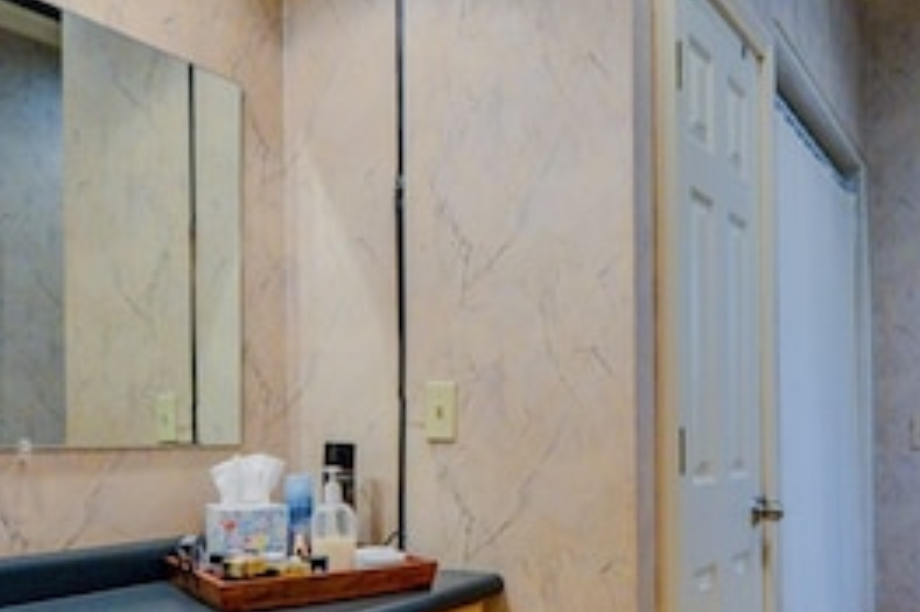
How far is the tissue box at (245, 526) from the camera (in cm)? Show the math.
Edge pixels: (203, 530), (288, 530)
Physical size ~ 14.7 cm
Size in the image = 288 - 203 = 85 px
Focal length ~ 910 px
Depth = focal length * physical size / size in the image = 910 * 14.7 / 85 = 157.4 cm
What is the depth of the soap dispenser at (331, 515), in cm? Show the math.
Edge pixels: (334, 469), (334, 572)
Physical size ~ 18.3 cm
Size in the image = 572 - 469 = 103 px
Depth = focal length * physical size / size in the image = 910 * 18.3 / 103 = 161.7 cm
